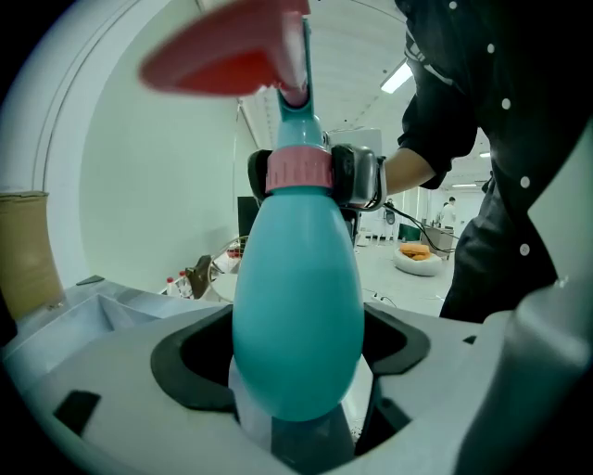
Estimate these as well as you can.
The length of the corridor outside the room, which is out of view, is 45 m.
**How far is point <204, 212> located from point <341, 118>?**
3.04 metres.

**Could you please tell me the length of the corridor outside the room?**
45 m

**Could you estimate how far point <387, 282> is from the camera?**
1.89 metres.

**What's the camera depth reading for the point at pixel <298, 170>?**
0.07 metres.

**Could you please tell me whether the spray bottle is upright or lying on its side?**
Upright

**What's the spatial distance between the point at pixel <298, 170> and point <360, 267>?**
2.74 metres.

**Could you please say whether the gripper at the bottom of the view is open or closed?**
Open

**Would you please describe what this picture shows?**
A teal spray bottle with a pink collar and a red and pink spray head is held up close to the camera in a bright white room, with a person in a dark buttoned garment standing to the right.

